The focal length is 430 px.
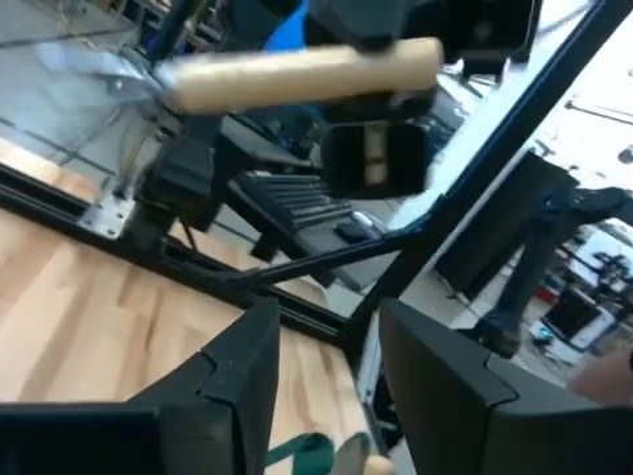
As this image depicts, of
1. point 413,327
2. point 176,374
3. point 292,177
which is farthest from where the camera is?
point 292,177

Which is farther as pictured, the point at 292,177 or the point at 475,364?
the point at 292,177

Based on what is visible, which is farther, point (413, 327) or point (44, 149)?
point (44, 149)

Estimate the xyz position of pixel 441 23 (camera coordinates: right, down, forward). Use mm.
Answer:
(65, -112, 227)

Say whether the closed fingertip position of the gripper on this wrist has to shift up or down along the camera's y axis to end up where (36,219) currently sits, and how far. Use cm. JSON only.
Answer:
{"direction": "up", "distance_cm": 4.3}

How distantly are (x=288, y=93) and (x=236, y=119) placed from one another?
921 mm

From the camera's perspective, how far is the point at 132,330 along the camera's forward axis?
46.6cm

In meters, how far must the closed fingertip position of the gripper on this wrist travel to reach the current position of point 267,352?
0.032

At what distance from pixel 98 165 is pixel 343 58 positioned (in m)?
2.916

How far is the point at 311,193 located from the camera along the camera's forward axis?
3.436ft

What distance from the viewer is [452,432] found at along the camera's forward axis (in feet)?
0.228

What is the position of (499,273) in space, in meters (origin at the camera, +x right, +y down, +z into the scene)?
(1.871, 0.374, 4.483)

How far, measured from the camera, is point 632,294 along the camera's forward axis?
429.0cm

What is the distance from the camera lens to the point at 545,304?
4.733 m

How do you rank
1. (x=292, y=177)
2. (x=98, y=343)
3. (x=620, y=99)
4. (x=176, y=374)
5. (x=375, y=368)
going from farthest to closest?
(x=620, y=99), (x=292, y=177), (x=375, y=368), (x=98, y=343), (x=176, y=374)

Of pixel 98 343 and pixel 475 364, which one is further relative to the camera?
pixel 98 343

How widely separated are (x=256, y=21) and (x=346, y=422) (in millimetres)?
517

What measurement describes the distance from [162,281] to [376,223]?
0.767 meters

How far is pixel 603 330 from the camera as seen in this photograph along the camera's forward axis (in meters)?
4.440

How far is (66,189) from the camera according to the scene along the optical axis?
60.2cm

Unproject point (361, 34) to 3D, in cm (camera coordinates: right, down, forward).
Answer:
(1.5, -6.7, 14.2)

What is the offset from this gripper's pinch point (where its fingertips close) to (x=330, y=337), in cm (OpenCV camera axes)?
(1.8, 14.2, 58.7)

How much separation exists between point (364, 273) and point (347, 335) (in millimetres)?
173

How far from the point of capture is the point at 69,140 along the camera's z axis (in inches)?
107.24

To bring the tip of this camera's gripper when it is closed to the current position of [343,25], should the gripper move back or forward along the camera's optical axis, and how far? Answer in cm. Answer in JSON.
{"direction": "forward", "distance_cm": 4.0}

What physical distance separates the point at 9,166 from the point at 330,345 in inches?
21.03

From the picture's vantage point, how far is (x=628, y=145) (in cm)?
435.8
